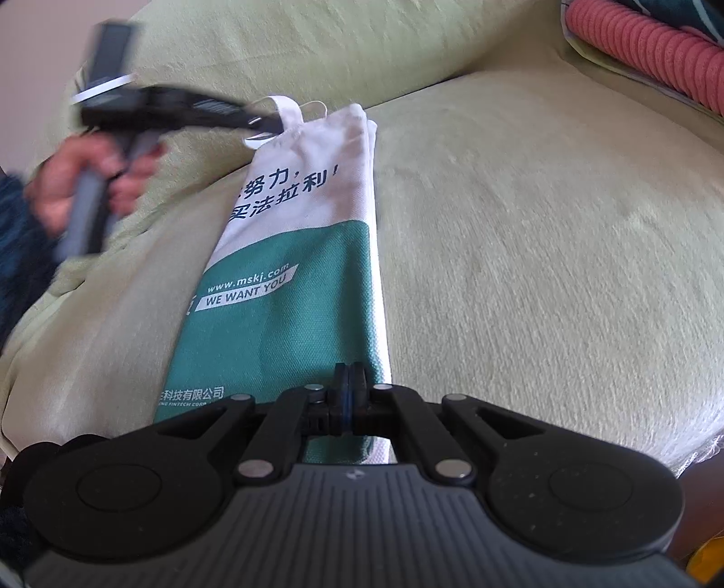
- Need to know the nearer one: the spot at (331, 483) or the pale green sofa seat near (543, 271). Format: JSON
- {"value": "spot at (331, 483)"}
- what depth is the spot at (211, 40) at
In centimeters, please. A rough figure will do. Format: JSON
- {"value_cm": 44}
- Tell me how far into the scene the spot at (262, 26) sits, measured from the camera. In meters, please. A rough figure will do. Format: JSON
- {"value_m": 0.44}
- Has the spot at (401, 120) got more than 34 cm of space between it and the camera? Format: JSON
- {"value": true}
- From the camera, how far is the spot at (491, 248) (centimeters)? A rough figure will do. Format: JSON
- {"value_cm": 22}
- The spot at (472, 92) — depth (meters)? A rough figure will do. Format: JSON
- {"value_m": 0.43}
